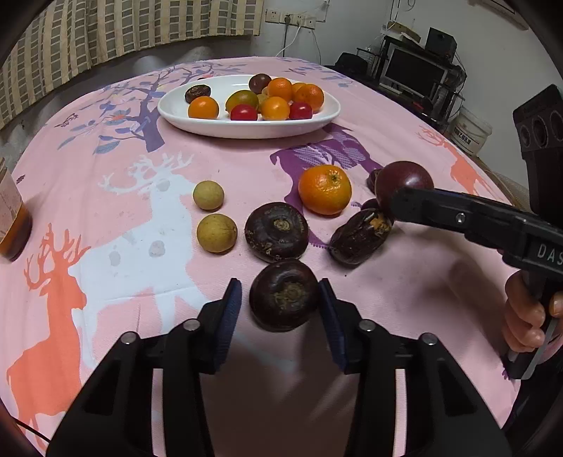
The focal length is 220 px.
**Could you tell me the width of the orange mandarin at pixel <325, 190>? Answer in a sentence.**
For the orange mandarin at pixel <325, 190>, the width is 4.2 centimetres.

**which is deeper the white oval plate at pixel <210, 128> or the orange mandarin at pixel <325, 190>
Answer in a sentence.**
Of the white oval plate at pixel <210, 128> and the orange mandarin at pixel <325, 190>, the one farther from the camera is the white oval plate.

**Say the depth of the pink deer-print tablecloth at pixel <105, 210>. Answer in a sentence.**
Along the camera's viewing axis, the pink deer-print tablecloth at pixel <105, 210> is 14.5 centimetres out.

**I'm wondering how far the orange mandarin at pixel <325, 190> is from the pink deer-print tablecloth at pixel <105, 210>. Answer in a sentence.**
The actual distance between the pink deer-print tablecloth at pixel <105, 210> and the orange mandarin at pixel <325, 190> is close to 18.7 centimetres.

